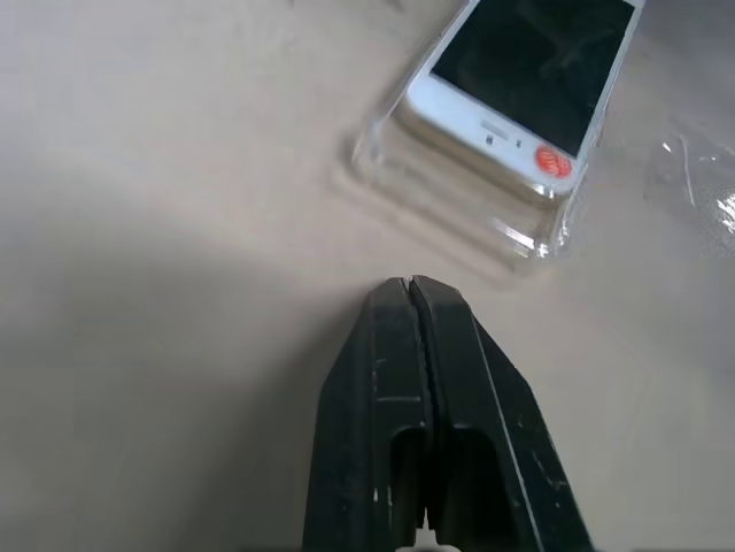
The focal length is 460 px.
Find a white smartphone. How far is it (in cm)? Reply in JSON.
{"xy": [513, 83], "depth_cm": 13.2}
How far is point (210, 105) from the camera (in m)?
0.112
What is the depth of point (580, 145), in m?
0.129
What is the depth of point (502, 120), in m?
0.124
